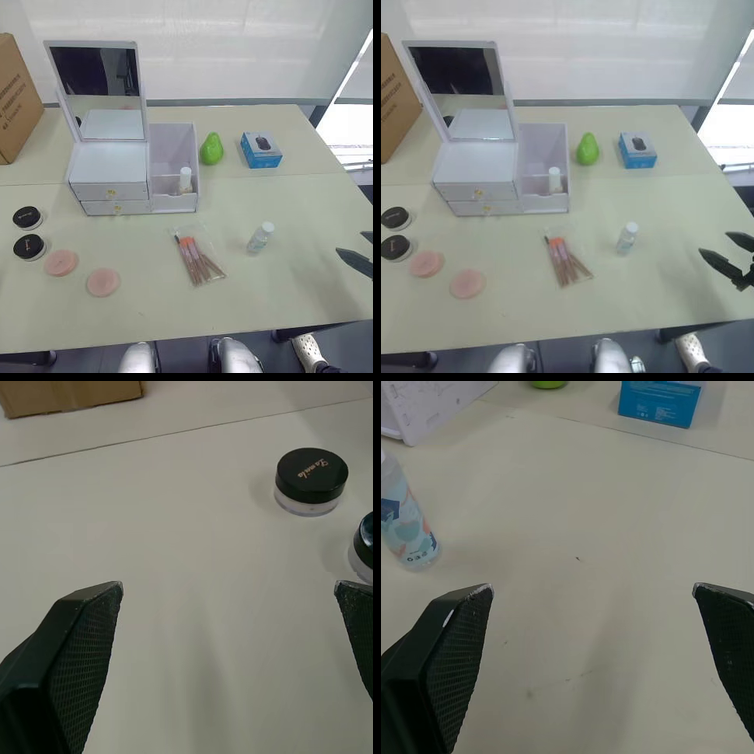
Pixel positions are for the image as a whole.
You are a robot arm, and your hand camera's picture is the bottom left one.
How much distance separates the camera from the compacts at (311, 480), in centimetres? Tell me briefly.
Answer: Estimated at 22.9 cm.
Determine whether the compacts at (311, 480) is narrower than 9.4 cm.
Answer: Yep
